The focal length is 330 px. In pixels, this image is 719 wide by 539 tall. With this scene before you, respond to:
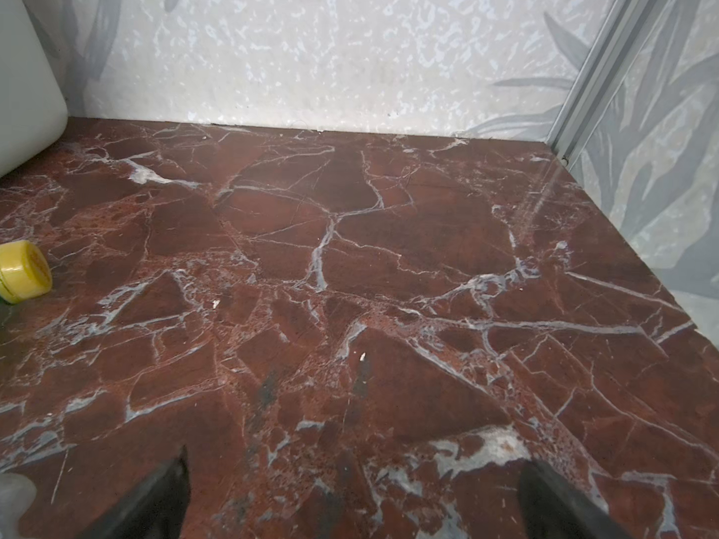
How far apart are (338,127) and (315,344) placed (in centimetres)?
30.4

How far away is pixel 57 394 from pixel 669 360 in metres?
0.370

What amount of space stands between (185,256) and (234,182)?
0.094 metres

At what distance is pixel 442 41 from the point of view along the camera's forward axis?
38.3 cm

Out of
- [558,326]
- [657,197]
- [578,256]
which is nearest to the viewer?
[558,326]

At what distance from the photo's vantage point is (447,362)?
0.208 meters

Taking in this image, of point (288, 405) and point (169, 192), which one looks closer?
point (288, 405)

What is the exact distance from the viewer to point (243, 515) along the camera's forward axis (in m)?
0.145

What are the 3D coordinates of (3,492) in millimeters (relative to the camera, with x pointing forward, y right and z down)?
(140, -159, 93)

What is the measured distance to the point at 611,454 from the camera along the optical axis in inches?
7.13

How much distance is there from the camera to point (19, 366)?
178mm

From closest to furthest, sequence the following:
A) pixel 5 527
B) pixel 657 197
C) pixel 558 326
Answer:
pixel 5 527 < pixel 558 326 < pixel 657 197

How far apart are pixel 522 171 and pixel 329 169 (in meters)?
0.211

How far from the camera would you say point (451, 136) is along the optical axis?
41.0 cm

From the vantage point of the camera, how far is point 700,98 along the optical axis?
30.9cm

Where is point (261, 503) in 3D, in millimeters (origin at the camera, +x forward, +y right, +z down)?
(149, -45, 101)

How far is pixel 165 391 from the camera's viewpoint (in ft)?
0.584

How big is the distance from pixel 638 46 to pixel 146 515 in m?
0.519

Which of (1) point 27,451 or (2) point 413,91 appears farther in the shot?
(2) point 413,91

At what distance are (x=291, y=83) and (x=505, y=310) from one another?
0.333 meters

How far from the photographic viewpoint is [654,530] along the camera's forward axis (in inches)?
6.27

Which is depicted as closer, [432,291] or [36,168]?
[432,291]

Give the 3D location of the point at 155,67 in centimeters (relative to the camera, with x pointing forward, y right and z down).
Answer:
(37.6, -22.7, -21.0)
